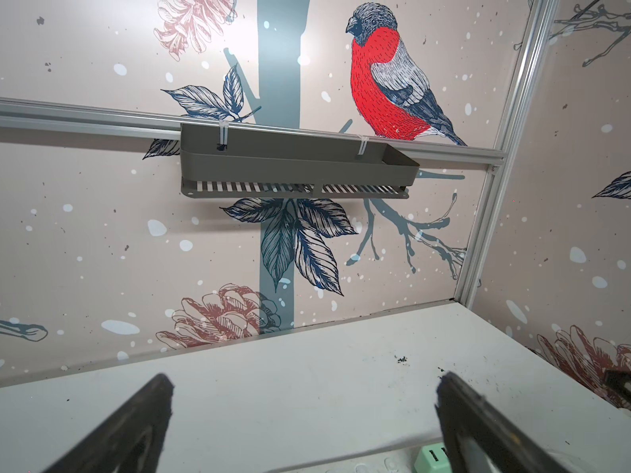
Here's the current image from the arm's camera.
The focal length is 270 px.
the teal plug camera depth (centimeters) ... 32.5
Vertical direction from the tool axis to the teal plug in wrist view ... down
end effector lateral offset to the teal plug (centimeters; positive means right) ... 16.1
